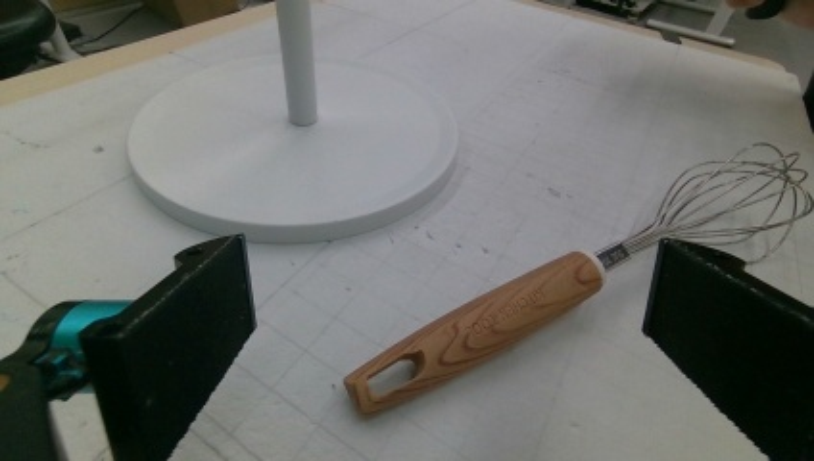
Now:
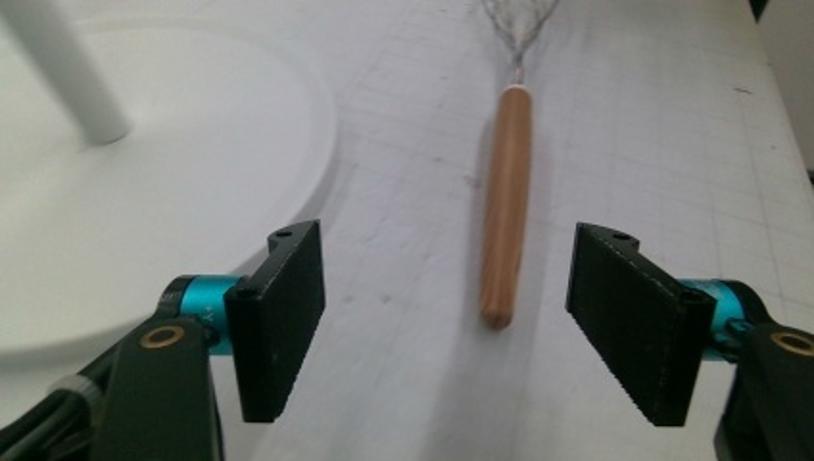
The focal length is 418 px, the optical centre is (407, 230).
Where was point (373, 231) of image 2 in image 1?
[478, 209]
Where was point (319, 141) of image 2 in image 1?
[445, 146]
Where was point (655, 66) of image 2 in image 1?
[712, 140]
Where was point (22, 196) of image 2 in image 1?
[251, 147]
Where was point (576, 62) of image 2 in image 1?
[644, 129]
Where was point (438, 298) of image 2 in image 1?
[523, 257]
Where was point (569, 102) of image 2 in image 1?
[635, 154]
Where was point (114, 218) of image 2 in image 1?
[308, 167]
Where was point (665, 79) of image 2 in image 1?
[719, 151]
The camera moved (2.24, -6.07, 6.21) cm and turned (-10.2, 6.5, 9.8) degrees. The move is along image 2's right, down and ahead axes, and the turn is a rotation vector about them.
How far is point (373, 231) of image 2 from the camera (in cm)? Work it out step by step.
In image 1: (478, 209)
Lens distortion: small
With the camera's turn undone = (478, 209) rotated by (10.2, -6.5, -9.8) degrees = (420, 126)
Shift in y = 126 - 231 = -105 px
Pixels from centre = 126 - 230 = -104 px
Depth = (focal length · move down - pixels from centre · move ahead) / shift = (418 · (-6.07) - (-104) · 6.21) / (-105) = (-2537.26 - (-645.84)) / (-105) = -1891.42 / (-105) = 18.0 cm
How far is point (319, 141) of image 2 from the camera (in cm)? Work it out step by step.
In image 1: (445, 146)
Lens distortion: small
With the camera's turn undone = (445, 146) rotated by (10.2, -6.5, -9.8) degrees = (376, 64)
Shift in y = 64 - 141 = -77 px
Pixels from centre = 64 - 230 = -166 px
Depth = (focal length · move down - pixels from centre · move ahead) / shift = (418 · (-6.07) - (-166) · 6.21) / (-77) = (-2537.26 - (-1030.86)) / (-77) = -1506.4 / (-77) = 19.6 cm
